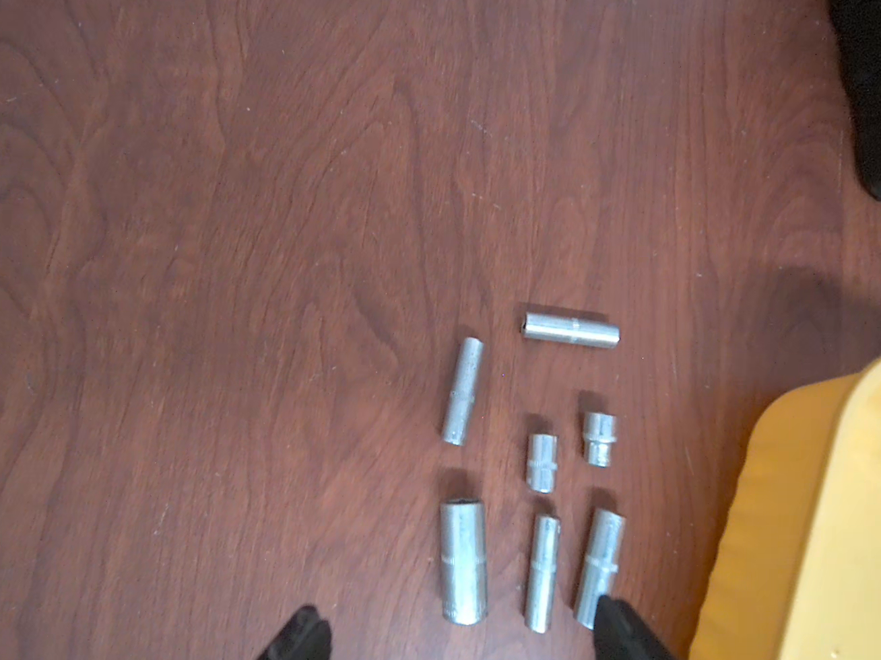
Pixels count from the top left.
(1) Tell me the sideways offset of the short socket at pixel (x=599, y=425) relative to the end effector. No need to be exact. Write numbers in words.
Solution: right by six centimetres
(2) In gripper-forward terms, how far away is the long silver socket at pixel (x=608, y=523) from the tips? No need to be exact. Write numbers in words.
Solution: nine centimetres
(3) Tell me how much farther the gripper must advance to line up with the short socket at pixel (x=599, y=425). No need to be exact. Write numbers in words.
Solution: eleven centimetres
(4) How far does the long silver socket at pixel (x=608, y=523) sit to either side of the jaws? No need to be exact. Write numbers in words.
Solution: right by six centimetres
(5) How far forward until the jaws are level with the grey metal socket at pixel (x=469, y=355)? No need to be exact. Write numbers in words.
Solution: thirteen centimetres
